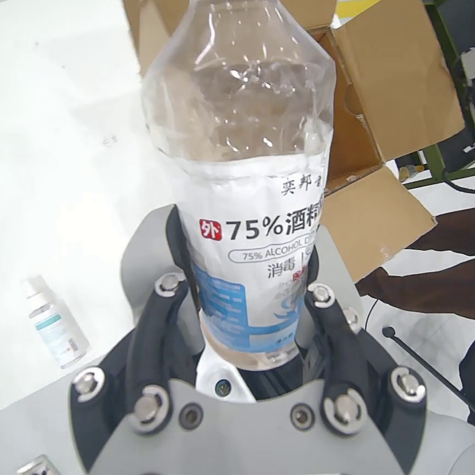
Operator: If I poke the cardboard box at x=397, y=104 on its right side, will it slide toward the centre of the photo?
Robot: yes
Operator: To set a sponge in the same half of the image as the smaller spray bottle at x=65, y=340, should the robot put it in the right or left half?
Robot: left
